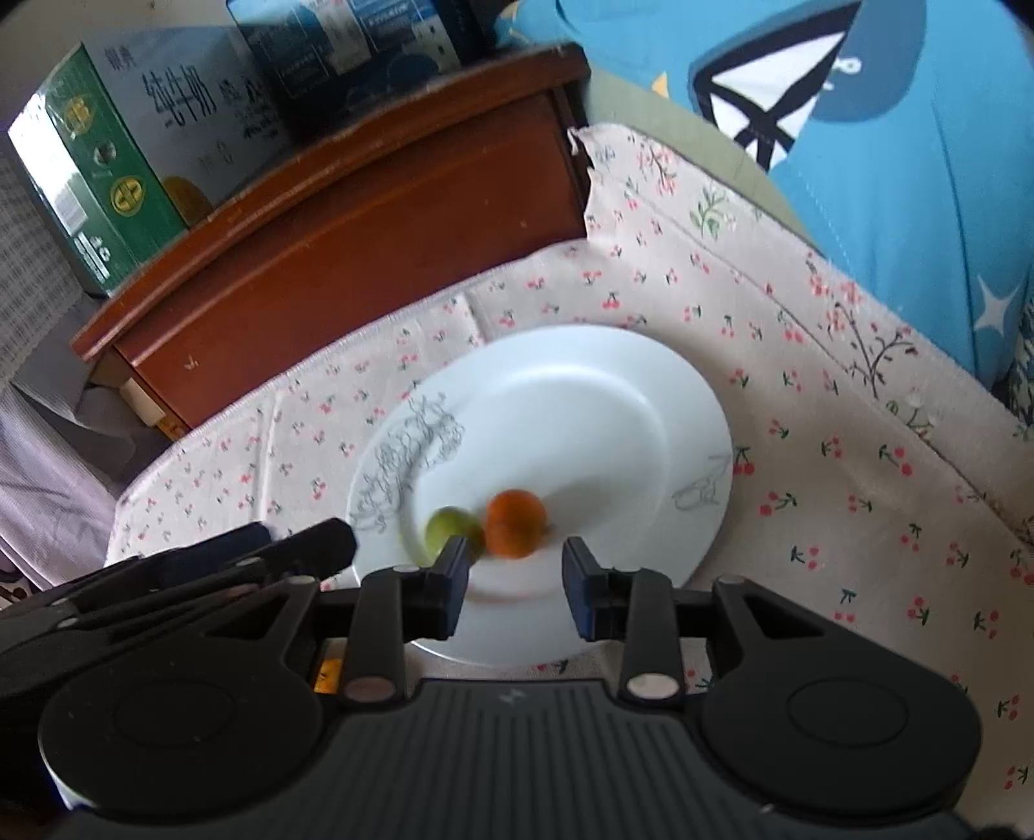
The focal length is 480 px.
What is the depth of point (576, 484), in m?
0.234
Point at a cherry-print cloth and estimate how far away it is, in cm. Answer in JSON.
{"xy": [881, 503], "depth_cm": 16.5}
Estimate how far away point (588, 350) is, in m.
0.279
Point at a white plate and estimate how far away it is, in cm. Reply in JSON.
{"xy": [601, 421], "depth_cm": 25.2}
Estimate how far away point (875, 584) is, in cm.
14.7
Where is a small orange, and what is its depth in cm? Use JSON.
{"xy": [515, 517], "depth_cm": 21.0}
